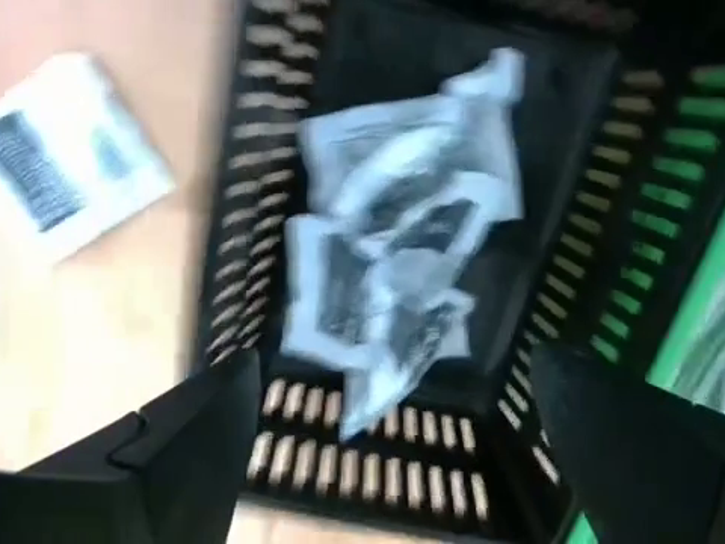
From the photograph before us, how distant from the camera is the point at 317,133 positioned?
134 mm

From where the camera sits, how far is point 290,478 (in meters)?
0.14

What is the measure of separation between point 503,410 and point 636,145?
0.309 ft

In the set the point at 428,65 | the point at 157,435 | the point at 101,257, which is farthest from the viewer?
the point at 101,257

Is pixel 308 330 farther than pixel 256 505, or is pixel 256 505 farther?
pixel 308 330

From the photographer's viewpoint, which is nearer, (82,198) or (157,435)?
(157,435)

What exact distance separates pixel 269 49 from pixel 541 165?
0.294 ft

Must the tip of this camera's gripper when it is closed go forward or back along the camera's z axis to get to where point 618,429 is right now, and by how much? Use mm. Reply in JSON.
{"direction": "back", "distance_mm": 32}

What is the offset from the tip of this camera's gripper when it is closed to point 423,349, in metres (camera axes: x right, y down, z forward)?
(0.012, 0.004, 0.044)

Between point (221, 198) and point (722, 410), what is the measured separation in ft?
0.50

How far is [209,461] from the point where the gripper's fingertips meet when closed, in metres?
0.05

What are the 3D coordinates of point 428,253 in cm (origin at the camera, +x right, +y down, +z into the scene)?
(1.9, -0.6, 14.6)

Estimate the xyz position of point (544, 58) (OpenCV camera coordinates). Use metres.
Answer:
(0.052, -0.062, 0.143)

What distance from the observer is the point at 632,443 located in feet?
0.24

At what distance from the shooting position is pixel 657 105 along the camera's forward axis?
0.13 m

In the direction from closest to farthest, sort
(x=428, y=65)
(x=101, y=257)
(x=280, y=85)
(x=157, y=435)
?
(x=157, y=435), (x=280, y=85), (x=428, y=65), (x=101, y=257)

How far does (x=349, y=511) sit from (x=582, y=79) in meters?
0.14

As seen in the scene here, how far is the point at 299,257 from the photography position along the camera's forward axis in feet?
0.47

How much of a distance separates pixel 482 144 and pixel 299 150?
0.05m

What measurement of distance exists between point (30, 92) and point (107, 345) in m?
0.09

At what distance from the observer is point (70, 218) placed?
6.23 inches

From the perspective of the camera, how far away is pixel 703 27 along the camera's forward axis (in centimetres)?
11.5

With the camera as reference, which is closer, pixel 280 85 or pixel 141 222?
pixel 280 85

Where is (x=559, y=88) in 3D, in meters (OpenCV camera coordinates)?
(0.058, -0.054, 0.146)

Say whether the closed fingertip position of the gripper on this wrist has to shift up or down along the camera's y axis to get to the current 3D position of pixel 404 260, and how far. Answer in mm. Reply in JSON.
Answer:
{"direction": "up", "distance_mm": 23}

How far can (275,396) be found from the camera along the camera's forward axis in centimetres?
16.4

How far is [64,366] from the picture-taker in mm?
178
